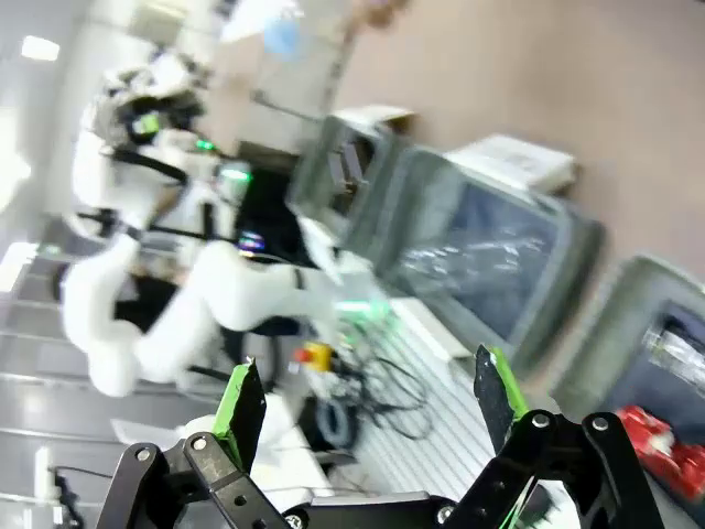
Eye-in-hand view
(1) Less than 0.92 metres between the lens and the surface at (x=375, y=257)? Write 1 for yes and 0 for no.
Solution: 1
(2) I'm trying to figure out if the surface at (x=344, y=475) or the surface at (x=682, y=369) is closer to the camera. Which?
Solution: surface at (x=682, y=369)
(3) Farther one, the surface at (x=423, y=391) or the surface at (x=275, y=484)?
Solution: surface at (x=275, y=484)
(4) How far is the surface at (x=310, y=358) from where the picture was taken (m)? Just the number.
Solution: 1.079
